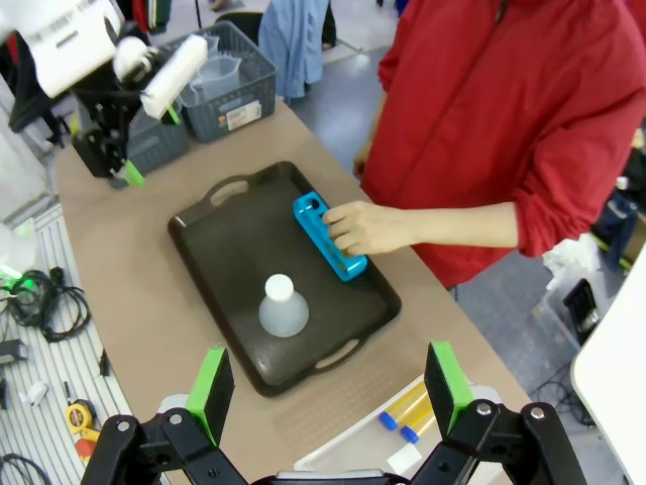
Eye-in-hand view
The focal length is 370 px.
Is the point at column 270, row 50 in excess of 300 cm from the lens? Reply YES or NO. NO
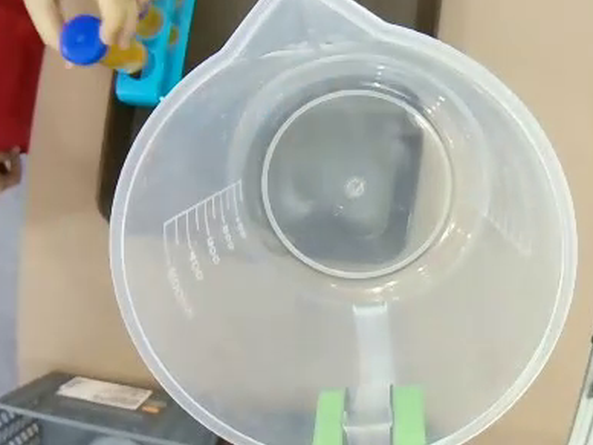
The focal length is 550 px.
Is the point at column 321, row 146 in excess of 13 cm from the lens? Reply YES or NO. YES
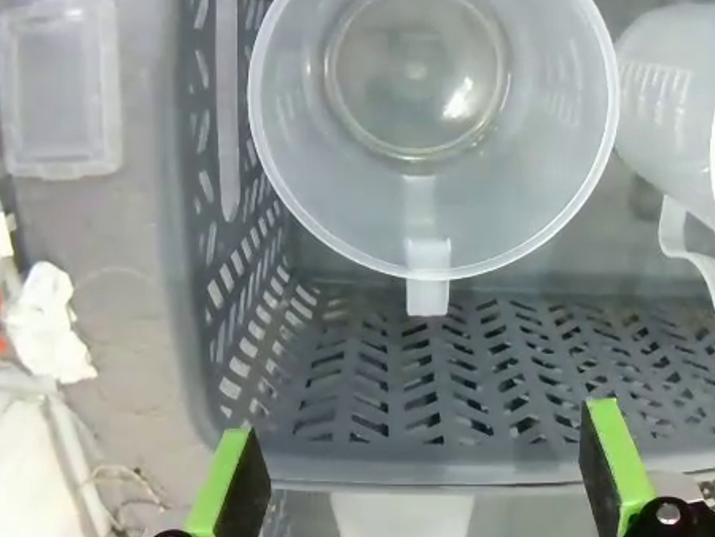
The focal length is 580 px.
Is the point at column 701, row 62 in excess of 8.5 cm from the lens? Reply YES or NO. YES
